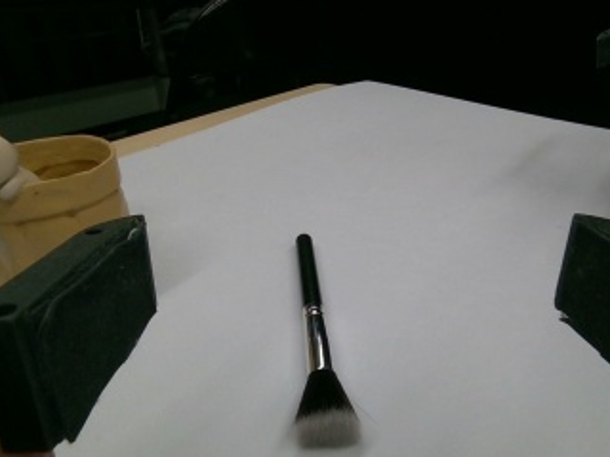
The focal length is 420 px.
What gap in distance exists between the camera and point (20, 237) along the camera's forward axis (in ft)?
0.717

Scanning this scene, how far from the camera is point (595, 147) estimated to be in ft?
1.478

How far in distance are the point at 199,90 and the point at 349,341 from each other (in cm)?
113.5

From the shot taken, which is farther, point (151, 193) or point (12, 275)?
point (151, 193)

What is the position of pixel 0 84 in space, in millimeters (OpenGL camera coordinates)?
(-1119, 531, -1573)

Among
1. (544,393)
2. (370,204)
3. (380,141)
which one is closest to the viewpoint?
(544,393)

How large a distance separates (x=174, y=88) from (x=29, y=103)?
95.2cm

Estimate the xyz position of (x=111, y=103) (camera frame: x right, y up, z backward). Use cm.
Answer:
(-77.4, 50.1, -169.3)

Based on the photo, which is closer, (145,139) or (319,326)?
(319,326)

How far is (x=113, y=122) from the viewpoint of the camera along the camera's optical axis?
1.735 metres

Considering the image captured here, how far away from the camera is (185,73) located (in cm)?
88.3

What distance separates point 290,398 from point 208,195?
0.695 ft

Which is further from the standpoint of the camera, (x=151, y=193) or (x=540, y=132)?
(x=540, y=132)

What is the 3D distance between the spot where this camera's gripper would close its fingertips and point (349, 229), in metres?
0.200

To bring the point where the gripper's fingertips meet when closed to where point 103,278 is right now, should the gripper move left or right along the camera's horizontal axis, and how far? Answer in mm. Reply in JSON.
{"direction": "left", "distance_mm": 51}

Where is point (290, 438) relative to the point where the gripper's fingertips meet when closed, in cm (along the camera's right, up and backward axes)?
(-2.1, -8.2, -6.3)

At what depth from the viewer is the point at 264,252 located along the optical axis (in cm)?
28.8

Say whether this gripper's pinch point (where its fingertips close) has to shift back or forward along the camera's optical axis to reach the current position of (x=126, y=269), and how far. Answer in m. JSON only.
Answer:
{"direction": "back", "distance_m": 0.030}

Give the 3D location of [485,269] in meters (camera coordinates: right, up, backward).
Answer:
(0.120, -0.027, -0.270)

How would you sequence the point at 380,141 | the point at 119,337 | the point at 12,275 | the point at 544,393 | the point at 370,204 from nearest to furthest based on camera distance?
the point at 119,337 → the point at 544,393 → the point at 12,275 → the point at 370,204 → the point at 380,141

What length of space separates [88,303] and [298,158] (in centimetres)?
36.3

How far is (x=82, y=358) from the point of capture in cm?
6.9

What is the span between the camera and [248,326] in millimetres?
230

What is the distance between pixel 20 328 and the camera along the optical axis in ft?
0.190

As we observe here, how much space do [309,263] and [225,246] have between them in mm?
67

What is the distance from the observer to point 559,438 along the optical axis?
0.565ft

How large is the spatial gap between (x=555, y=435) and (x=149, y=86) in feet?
6.207
